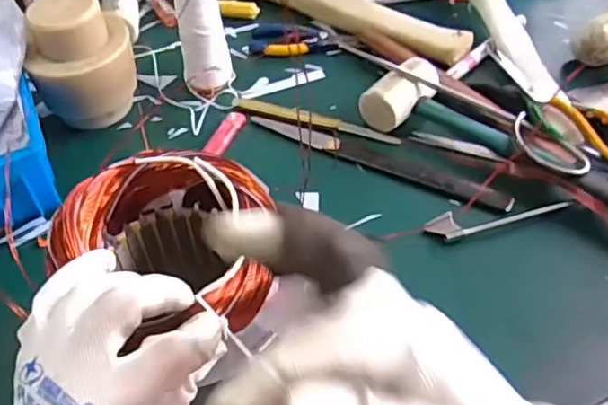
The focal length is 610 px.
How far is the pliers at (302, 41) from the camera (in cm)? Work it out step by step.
Edges: (251, 41), (345, 41)
Actual span parallel to the image plane ≈ 11.2 cm
Span in the image = 345 − 251 = 94 px
Distance = focal length × actual span / span in the image = 610 × 11.2 / 94 = 72.7 cm
